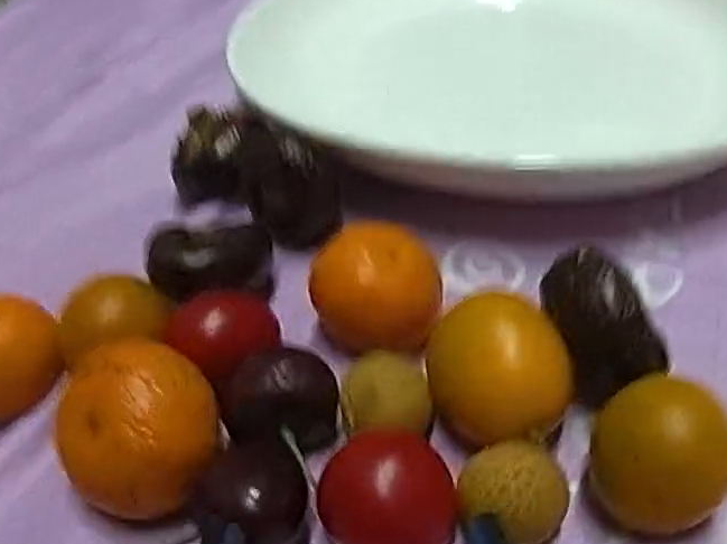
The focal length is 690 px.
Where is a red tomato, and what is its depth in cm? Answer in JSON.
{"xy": [384, 486], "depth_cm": 14.3}
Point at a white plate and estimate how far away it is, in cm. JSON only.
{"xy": [472, 61], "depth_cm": 29.3}
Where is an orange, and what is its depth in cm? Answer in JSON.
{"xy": [136, 414], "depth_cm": 15.5}
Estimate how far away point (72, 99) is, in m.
0.344
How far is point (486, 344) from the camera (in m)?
0.161
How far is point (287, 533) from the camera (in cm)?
14.8
